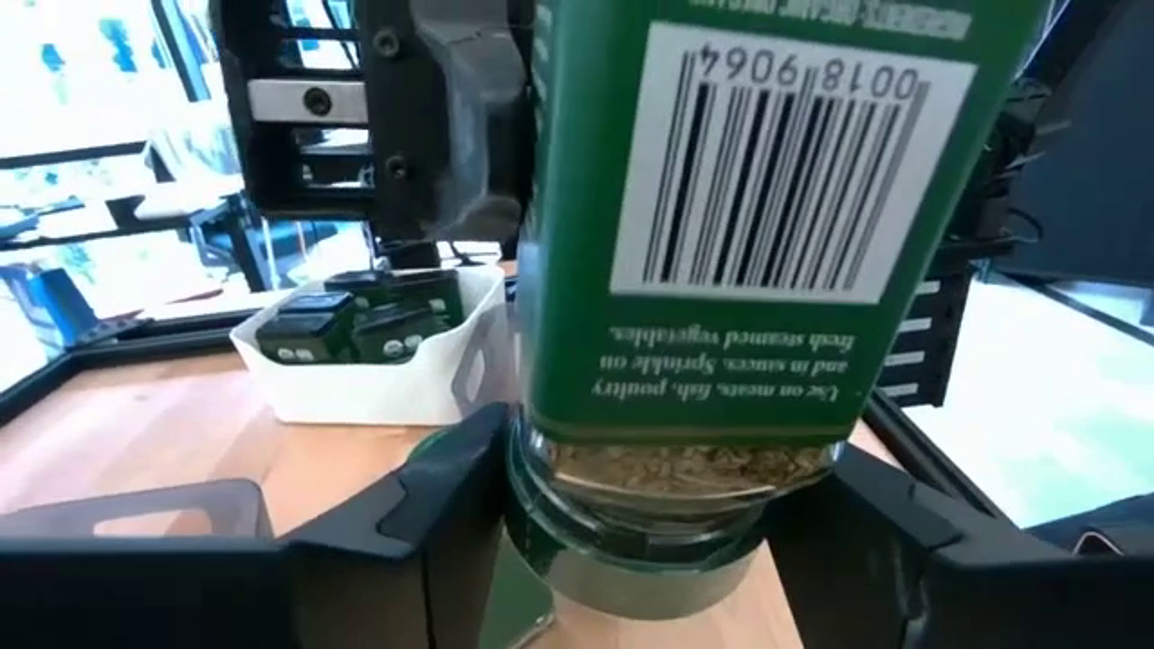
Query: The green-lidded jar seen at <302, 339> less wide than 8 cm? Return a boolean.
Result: true
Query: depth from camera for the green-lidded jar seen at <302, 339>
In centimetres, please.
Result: 44.0 cm
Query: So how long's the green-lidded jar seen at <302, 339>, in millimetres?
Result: 69 mm
